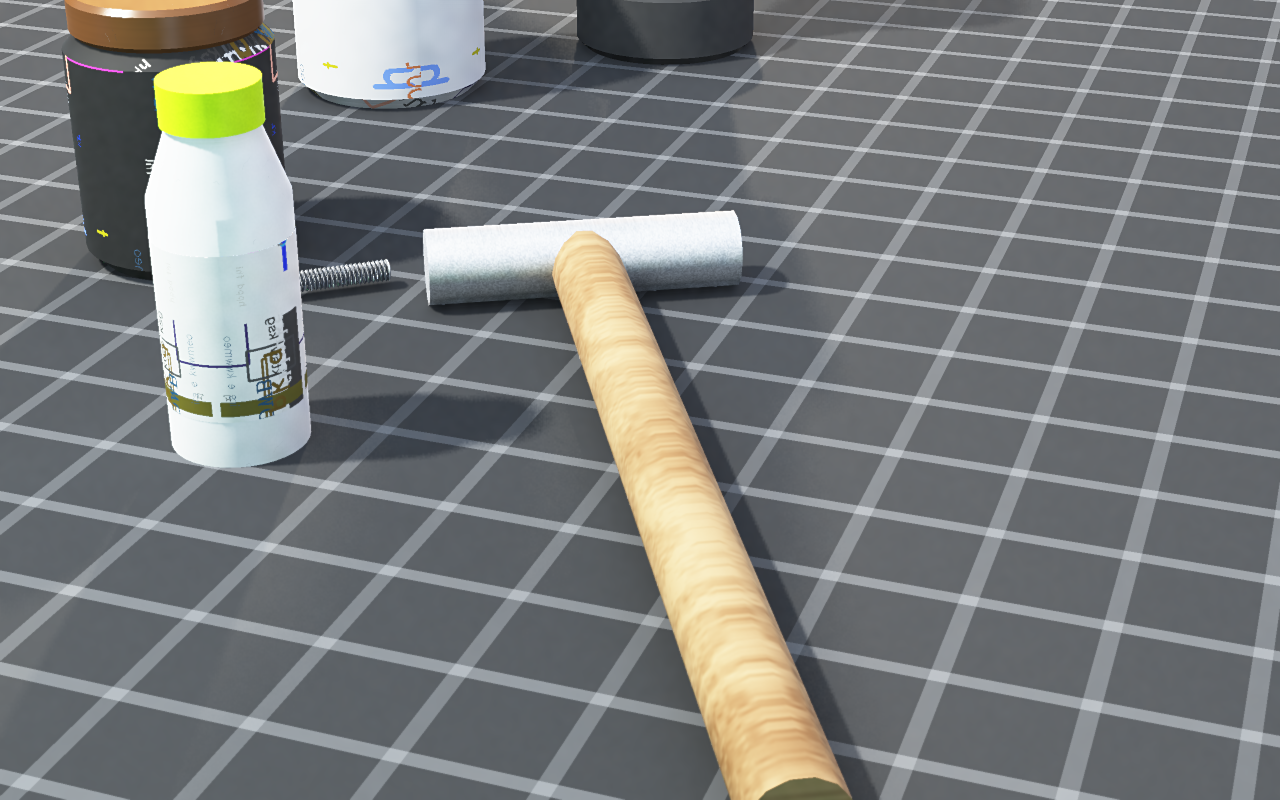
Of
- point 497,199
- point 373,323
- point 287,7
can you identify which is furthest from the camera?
point 287,7

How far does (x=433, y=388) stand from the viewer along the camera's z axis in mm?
658

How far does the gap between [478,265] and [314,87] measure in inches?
9.86

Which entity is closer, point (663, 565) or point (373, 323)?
point (663, 565)

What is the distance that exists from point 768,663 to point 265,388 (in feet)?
0.663

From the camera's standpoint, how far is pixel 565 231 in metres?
0.712

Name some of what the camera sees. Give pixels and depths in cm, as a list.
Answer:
- bottle (225, 271): 58.2 cm

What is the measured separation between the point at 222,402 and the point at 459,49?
0.353 m

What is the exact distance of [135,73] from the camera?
697mm

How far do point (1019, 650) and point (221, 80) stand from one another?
0.884 feet

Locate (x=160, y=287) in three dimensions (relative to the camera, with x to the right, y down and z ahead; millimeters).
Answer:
(-139, -33, 593)

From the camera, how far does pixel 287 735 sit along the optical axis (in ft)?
1.603

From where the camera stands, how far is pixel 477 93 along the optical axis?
36.78 inches

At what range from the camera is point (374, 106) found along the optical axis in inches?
35.92

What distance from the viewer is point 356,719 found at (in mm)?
495

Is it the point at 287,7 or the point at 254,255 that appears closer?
the point at 254,255

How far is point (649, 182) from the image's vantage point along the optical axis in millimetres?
830

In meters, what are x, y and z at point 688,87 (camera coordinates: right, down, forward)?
(0.022, -0.144, 0.943)
